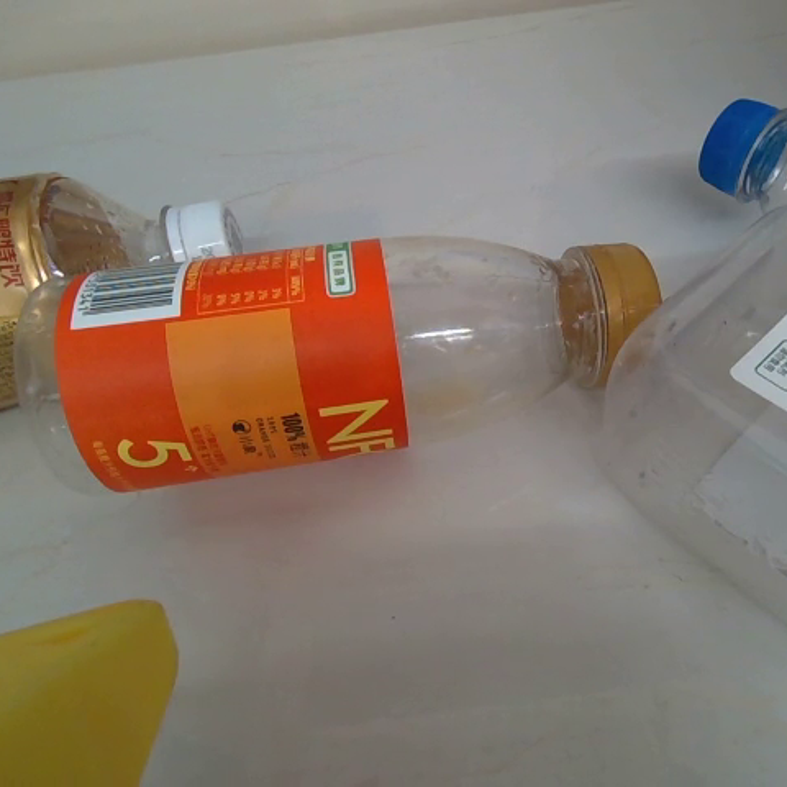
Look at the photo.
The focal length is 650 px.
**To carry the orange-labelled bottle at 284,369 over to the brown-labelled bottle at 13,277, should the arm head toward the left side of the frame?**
yes

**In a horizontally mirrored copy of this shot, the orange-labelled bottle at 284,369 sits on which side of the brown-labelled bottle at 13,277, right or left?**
left

